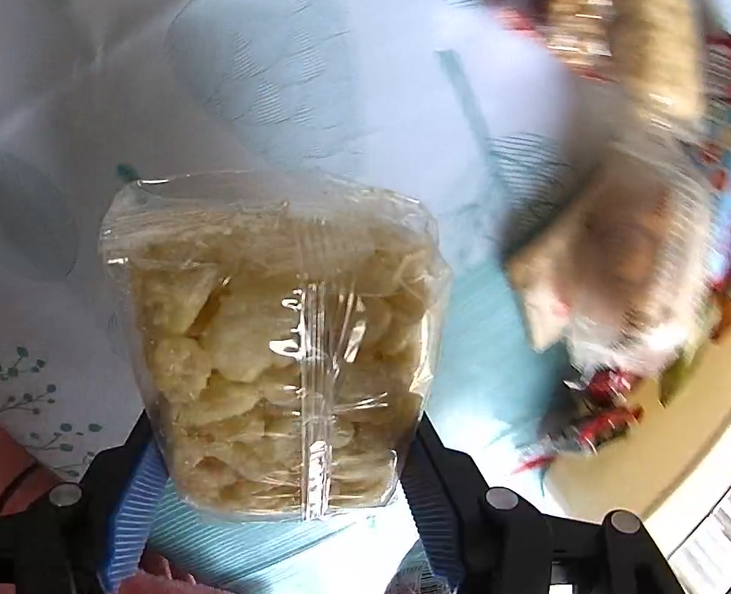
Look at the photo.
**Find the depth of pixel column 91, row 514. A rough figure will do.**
around 6 centimetres

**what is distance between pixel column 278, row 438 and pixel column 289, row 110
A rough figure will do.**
around 10 centimetres

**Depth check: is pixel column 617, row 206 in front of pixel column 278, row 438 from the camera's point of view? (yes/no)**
no

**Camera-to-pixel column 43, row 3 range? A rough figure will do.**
around 9 centimetres

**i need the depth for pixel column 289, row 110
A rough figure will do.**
around 13 centimetres

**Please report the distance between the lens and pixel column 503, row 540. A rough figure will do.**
around 7 centimetres

